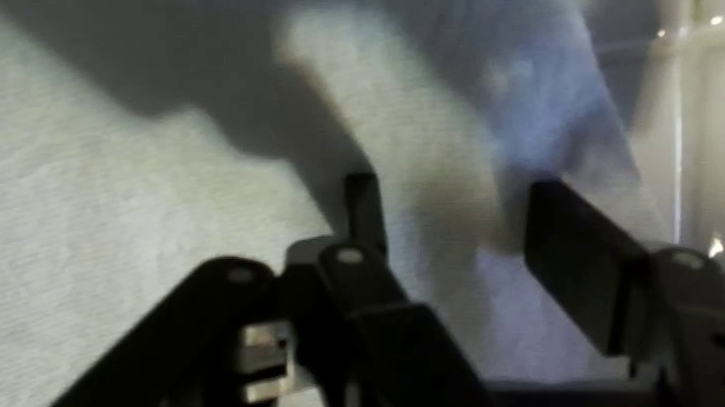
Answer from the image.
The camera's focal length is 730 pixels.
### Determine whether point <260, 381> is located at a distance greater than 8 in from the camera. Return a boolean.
false

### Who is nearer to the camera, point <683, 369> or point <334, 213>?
point <683, 369>

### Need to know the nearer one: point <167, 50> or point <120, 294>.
point <167, 50>

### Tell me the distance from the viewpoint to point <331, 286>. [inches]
4.7 in

